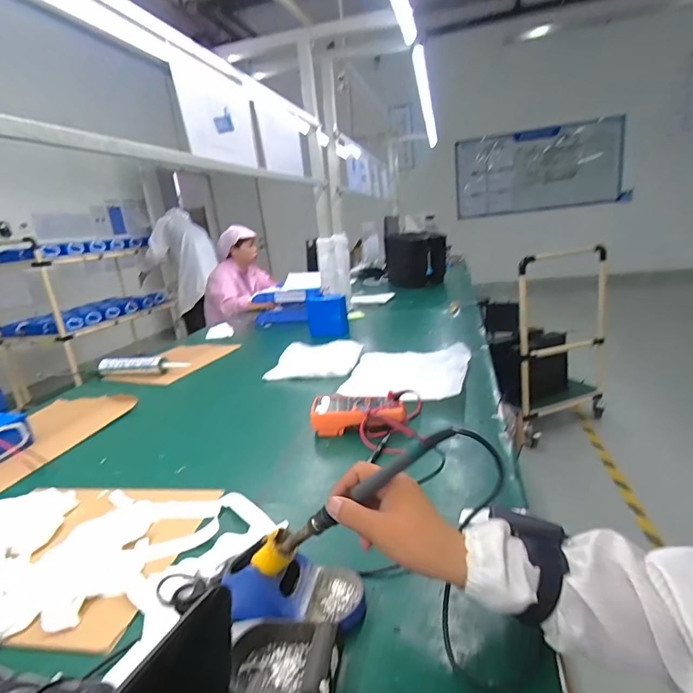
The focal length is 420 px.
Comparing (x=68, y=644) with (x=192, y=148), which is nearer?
(x=68, y=644)

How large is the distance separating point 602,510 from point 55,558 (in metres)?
1.977

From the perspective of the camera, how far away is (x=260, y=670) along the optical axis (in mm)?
393

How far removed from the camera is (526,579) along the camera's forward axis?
1.158 ft

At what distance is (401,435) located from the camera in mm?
784

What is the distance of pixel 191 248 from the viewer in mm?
2568

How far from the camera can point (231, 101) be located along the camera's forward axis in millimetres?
908

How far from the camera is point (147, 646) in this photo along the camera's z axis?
1.424 feet

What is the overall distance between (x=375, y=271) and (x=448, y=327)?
1.267 meters

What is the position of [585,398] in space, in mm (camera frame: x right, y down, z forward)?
(1121, 242, 1978)

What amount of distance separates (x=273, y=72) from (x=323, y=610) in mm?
1595

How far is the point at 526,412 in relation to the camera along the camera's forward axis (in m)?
1.875

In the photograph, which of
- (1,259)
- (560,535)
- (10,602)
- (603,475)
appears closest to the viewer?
(560,535)

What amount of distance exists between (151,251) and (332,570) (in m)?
2.557

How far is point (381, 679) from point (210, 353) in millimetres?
1171

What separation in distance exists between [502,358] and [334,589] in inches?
67.45

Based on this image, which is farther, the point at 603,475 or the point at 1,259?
the point at 1,259

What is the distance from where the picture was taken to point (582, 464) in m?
1.854

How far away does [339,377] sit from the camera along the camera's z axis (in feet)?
3.682

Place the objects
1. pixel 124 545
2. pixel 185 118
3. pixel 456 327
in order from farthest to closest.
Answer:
pixel 456 327, pixel 185 118, pixel 124 545

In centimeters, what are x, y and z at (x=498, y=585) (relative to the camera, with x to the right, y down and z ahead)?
(12.4, 19.5, 34.4)

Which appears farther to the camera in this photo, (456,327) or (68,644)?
(456,327)

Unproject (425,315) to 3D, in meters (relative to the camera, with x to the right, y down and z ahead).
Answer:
(0.309, -0.120, 1.662)
